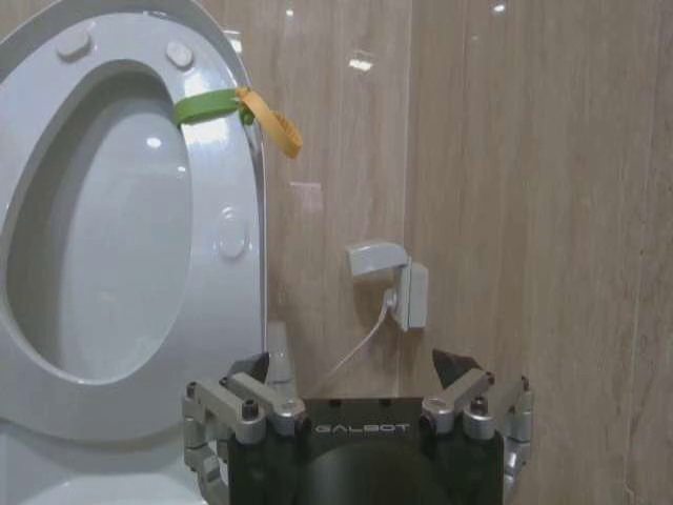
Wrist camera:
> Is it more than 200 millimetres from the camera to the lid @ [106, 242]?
Yes.
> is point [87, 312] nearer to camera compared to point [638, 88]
No.
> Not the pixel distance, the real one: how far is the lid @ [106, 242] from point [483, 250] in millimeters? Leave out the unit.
506
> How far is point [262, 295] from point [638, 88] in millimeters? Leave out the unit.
371
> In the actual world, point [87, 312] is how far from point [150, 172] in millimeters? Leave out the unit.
157
